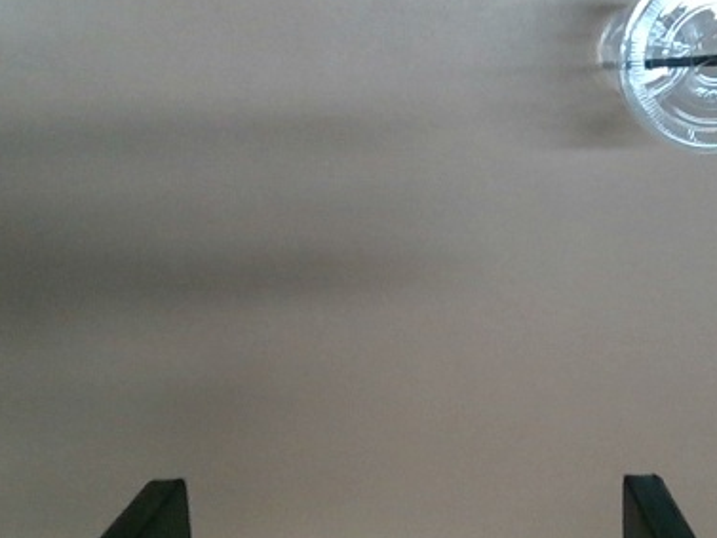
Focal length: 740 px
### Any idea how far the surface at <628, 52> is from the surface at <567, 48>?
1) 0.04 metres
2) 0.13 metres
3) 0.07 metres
2

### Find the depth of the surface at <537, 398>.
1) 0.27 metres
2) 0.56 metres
2

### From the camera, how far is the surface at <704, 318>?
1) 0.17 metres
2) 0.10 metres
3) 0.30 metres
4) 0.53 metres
4

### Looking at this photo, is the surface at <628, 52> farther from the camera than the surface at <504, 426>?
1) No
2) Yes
1

